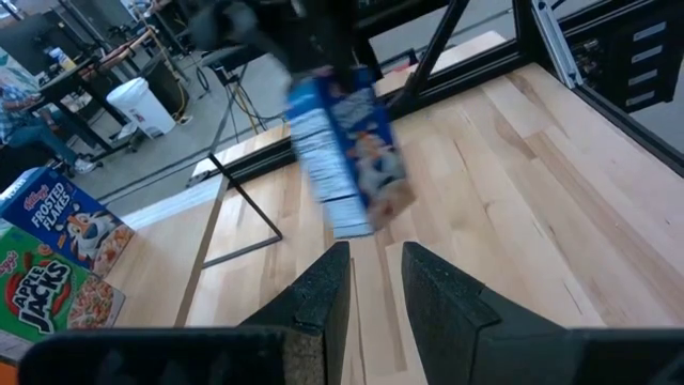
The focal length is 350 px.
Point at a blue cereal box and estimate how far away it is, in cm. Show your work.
Location: (343, 140)
Edges: (317, 73), (378, 229)
Span in pixels = sqrt((378 - 317)**2 + (229 - 73)**2) = 168 px
Physical span ~ 12.2 cm
Distance = focal length * physical span / span in pixels = 350 * 12.2 / 168 = 25.4 cm
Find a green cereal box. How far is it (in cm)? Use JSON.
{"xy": [58, 298], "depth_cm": 29.6}
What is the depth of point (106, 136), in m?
4.194
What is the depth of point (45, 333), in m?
0.279
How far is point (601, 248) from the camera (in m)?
0.336
